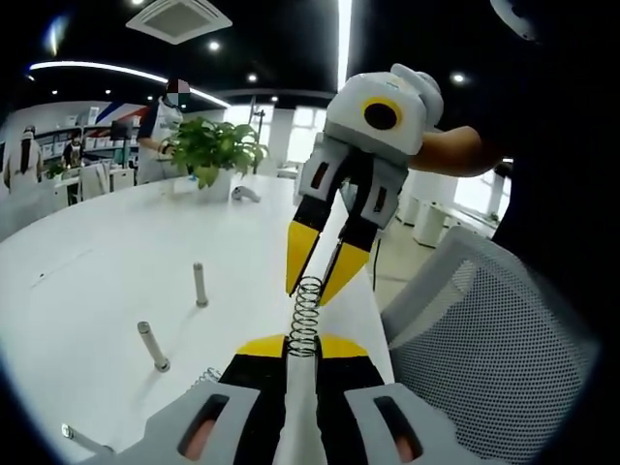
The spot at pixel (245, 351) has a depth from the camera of 85 mm.
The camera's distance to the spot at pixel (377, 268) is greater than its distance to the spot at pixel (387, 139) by 2105 mm.
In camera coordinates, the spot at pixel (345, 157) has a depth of 152 mm.
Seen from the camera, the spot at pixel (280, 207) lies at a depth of 764 mm.
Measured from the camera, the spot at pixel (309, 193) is 143 mm away.
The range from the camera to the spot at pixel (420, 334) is 220 mm.
